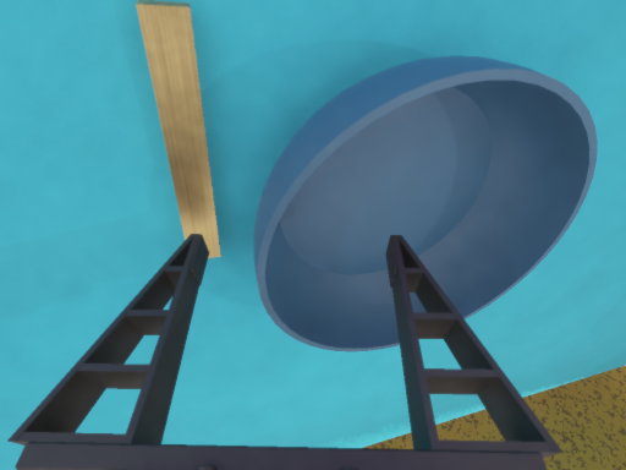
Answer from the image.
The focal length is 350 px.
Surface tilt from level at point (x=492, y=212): 60°
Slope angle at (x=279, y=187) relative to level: 88°
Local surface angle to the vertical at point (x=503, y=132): 37°
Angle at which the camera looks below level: 46°
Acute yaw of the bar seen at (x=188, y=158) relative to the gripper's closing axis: 84°
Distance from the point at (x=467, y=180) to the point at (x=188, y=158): 0.14 metres
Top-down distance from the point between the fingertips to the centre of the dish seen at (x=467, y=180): 0.05 metres
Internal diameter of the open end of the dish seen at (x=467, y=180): 0.14 metres
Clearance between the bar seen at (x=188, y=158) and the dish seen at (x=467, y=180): 0.02 metres
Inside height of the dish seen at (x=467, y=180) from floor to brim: 0.04 metres
